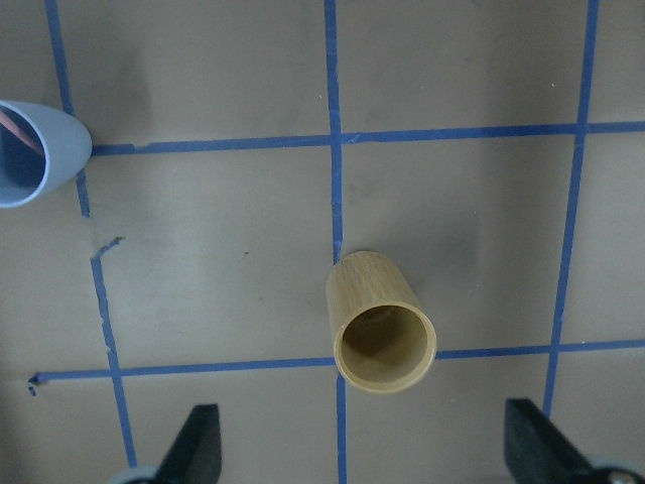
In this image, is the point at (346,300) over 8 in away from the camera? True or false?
True
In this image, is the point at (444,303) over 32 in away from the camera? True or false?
False
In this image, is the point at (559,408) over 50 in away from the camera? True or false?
False
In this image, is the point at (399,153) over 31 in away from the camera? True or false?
False
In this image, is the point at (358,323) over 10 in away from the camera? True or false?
True
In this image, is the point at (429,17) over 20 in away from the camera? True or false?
False
